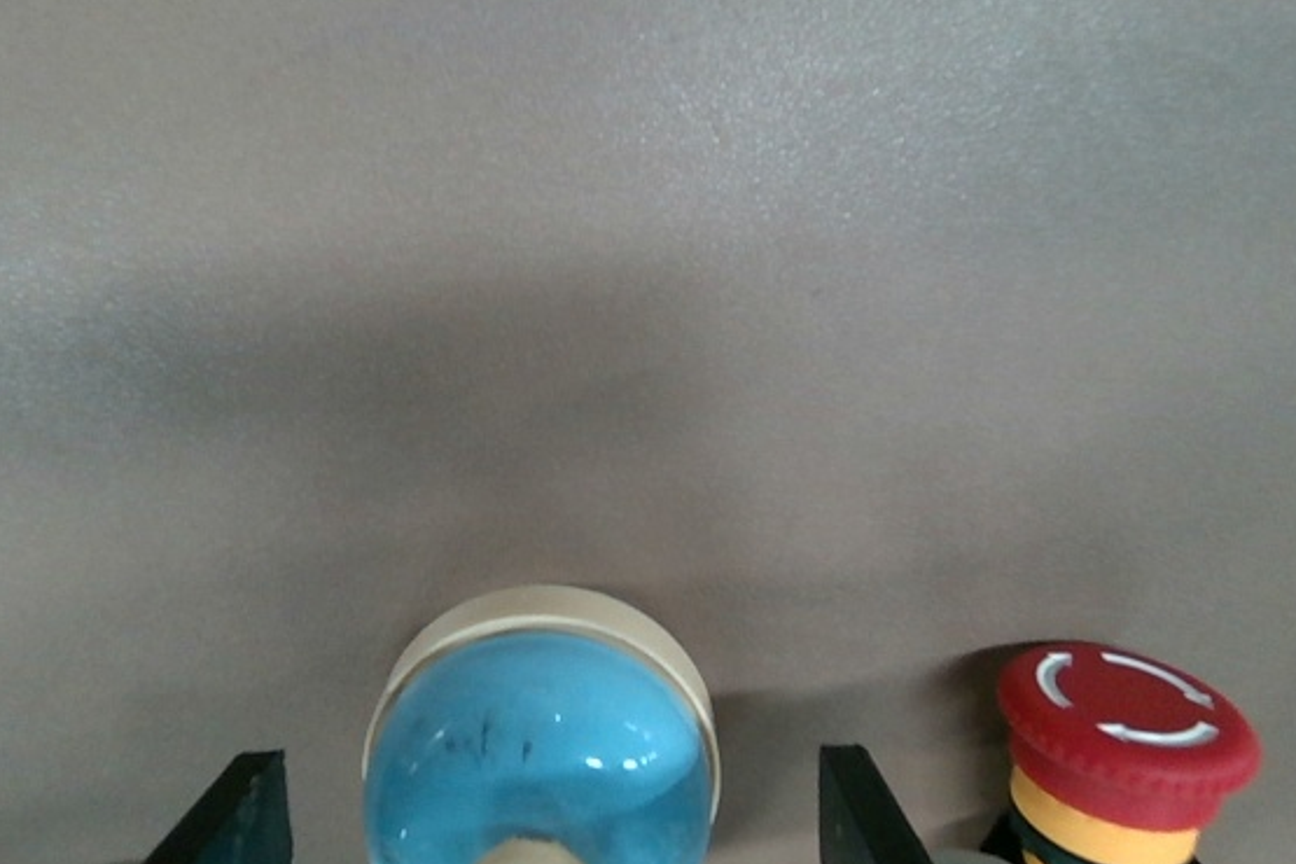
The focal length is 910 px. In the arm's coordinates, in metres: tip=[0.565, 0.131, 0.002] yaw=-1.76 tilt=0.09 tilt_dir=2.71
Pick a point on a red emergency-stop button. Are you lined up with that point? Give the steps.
Red emergency-stop button: pixel (1124, 736)
Spot straight below the gripper: (552, 764)
Gap right in the picture ≈ 0.093 m
Gap up in the picture ≈ 0.016 m
Picture right, in the arm's axes = (cos(yaw), sin(yaw)) = (cos(-1.76), sin(-1.76)) = (-0.188, -0.982)
Picture up, in the arm's axes = (-sin(yaw), cos(yaw)) = (0.982, -0.188)
Move = gap right × picture right + gap up × picture up = 0.093 × (-0.188, -0.982) + 0.016 × (0.982, -0.188) = (-0.002, -0.094) m
Target = tip + move = (0.565, 0.131) + (-0.002, -0.094) = (0.563, 0.037) m
Length of the move = √((-0.002)² + (-0.094)²) = 0.094 m
Lined up (within 0.02 m)? 0.094 ≥ 0.02, so no
